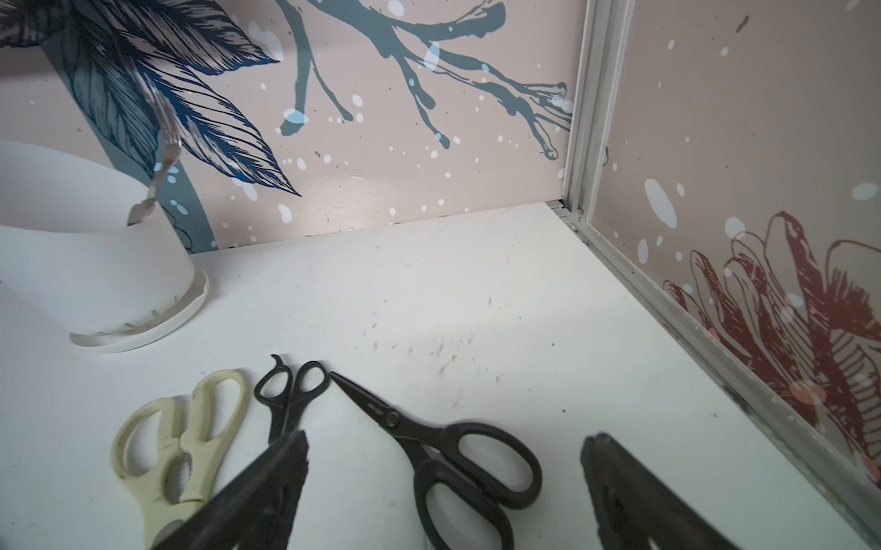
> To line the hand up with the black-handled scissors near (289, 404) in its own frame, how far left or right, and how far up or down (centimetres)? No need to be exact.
Left: 11 cm, down: 10 cm.
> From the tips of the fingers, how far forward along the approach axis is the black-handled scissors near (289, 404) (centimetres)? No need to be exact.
Approx. 10 cm.
